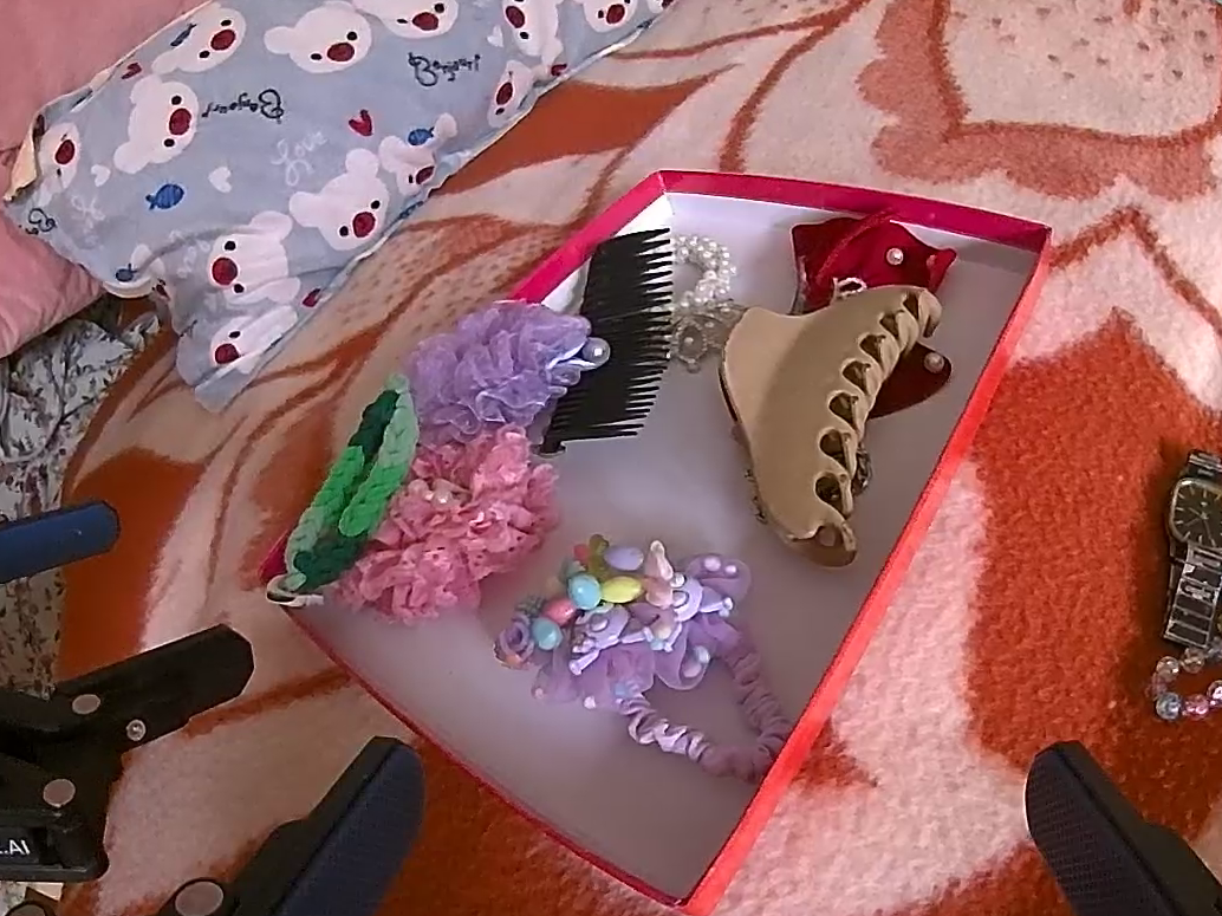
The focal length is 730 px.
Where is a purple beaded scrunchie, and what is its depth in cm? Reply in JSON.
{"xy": [630, 622], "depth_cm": 19.4}
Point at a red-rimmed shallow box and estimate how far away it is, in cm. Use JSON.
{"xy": [662, 825], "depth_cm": 18.5}
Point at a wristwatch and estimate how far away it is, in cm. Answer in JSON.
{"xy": [1201, 515], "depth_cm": 21.2}
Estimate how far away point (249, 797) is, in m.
0.193
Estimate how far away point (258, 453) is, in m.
0.338
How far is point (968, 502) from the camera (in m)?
0.233
